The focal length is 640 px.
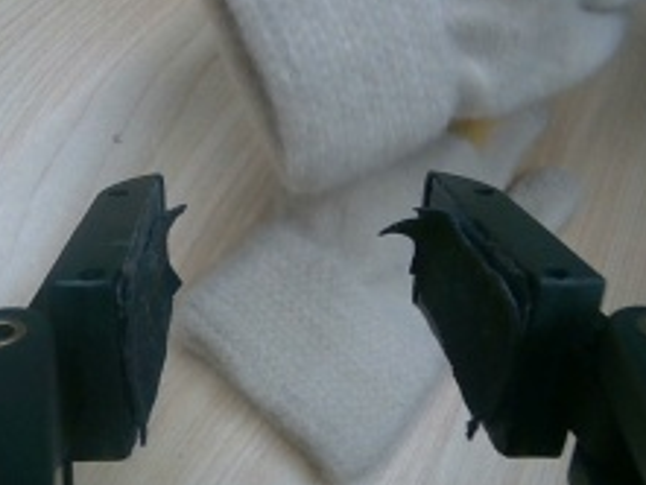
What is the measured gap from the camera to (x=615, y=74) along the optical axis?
33.4 cm

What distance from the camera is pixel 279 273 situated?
19.8cm

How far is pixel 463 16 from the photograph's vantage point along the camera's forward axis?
0.173m

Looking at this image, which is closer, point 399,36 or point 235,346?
point 399,36

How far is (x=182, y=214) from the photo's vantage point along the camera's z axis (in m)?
0.207

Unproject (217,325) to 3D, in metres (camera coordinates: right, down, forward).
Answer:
(-0.032, 0.025, 0.189)

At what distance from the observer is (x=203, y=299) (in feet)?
0.630

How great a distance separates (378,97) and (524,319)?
101 mm

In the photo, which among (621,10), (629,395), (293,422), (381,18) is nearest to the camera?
(629,395)

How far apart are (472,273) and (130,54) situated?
195mm

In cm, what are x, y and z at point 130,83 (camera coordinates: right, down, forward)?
(-7.4, -6.1, 23.6)

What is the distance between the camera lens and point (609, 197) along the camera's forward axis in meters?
0.292

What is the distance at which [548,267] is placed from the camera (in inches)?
3.23

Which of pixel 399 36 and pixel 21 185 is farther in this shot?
pixel 21 185

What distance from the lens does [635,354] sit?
72 mm

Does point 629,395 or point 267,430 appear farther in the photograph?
point 267,430

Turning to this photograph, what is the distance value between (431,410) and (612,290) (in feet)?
0.331

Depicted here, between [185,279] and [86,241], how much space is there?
12.2cm

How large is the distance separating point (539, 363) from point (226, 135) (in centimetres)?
17.8

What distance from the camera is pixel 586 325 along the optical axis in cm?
8.1

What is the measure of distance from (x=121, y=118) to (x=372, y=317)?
0.379 feet

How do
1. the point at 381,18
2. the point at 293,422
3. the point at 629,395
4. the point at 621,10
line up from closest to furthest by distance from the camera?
1. the point at 629,395
2. the point at 381,18
3. the point at 293,422
4. the point at 621,10

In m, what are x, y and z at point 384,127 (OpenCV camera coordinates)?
(0.016, -0.031, 0.173)
